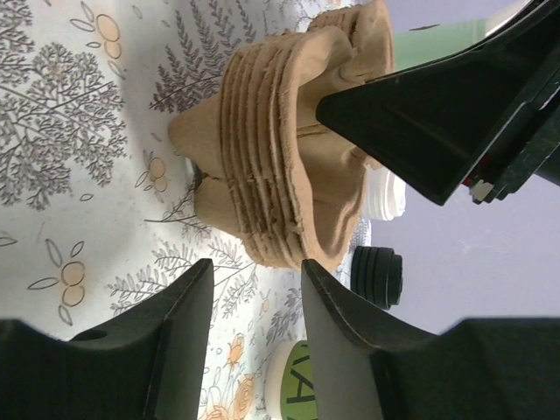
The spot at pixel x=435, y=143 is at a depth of one hundred seventy-six millimetres.
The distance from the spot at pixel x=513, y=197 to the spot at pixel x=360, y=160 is five hundred thirty-two millimetres.
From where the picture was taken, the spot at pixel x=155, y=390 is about sixty-five millimetres away.
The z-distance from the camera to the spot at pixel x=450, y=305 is seven hundred millimetres.
